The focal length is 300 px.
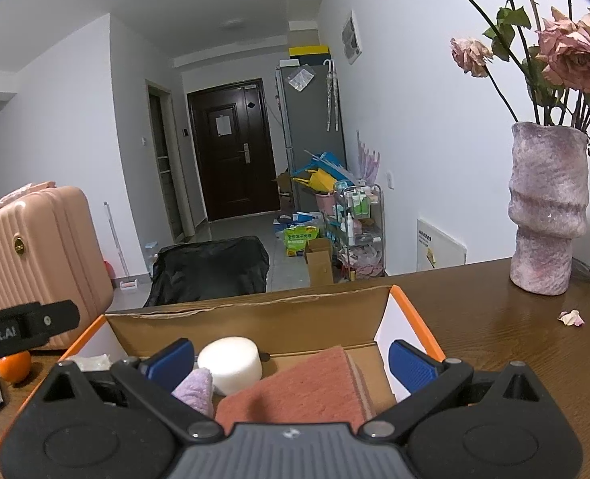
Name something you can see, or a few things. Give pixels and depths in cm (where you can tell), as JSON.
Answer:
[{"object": "orange-rimmed cardboard box", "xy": [252, 315], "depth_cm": 28.9}, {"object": "fallen petal", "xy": [572, 317]}, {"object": "mottled pink vase", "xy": [547, 210]}, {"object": "white foam cylinder", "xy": [230, 363], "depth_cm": 25.2}, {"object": "lilac cloth", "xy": [195, 389], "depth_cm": 17.6}, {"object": "red-brown sponge", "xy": [296, 387], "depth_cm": 15.8}]

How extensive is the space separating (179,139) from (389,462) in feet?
14.223

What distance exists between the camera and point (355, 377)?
149 mm

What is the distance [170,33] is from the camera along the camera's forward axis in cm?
279.1

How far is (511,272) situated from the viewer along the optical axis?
379 millimetres

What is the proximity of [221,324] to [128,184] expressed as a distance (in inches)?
102.18

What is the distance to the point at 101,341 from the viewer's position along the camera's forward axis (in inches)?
10.69

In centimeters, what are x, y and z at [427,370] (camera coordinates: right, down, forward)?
(4.8, 4.6, 9.2)

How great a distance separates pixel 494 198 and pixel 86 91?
3054mm

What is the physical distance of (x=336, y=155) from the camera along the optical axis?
2.803 metres

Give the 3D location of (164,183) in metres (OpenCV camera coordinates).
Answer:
(-1.588, -0.714, 3.387)

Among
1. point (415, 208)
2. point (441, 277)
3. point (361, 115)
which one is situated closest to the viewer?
point (441, 277)

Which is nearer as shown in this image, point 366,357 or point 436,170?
point 366,357

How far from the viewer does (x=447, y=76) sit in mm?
838

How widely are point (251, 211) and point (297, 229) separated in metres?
2.328

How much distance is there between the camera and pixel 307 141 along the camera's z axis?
2746 millimetres

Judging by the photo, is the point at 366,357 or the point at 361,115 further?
the point at 361,115

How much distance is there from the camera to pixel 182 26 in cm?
270.3
